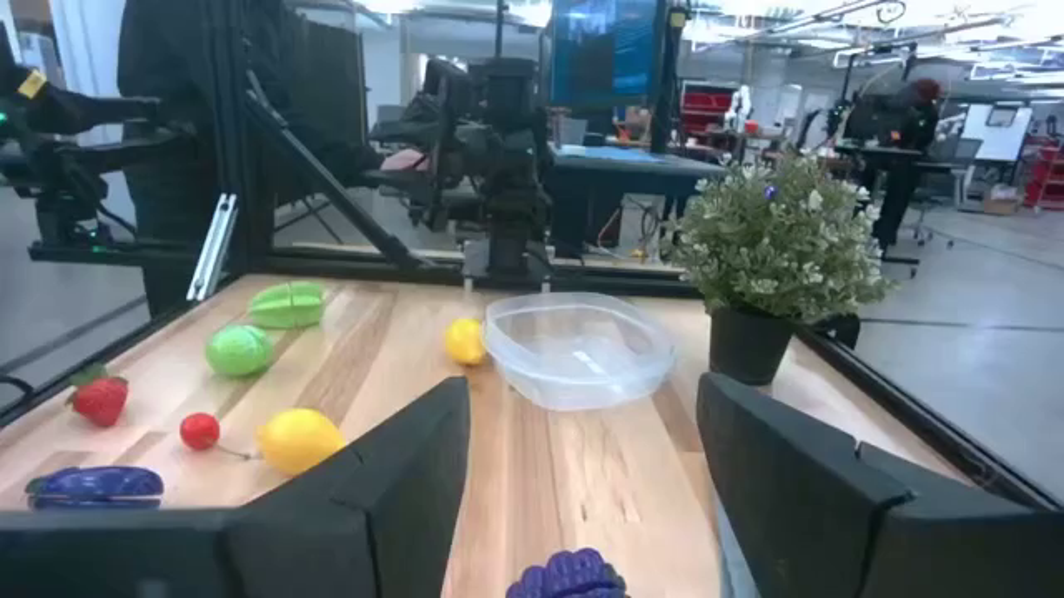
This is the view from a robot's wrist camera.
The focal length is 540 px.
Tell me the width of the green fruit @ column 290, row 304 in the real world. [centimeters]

Close to 4.7 cm.

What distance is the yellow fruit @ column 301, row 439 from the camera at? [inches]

About 13.6 in.

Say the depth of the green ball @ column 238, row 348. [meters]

I'd say 0.458 m.

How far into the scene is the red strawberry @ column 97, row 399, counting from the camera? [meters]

Roughly 0.390 m from the viewpoint.

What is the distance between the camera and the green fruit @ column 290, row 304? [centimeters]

Close to 56.8 cm.

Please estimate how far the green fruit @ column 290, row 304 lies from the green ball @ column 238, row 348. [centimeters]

approx 11.5 cm

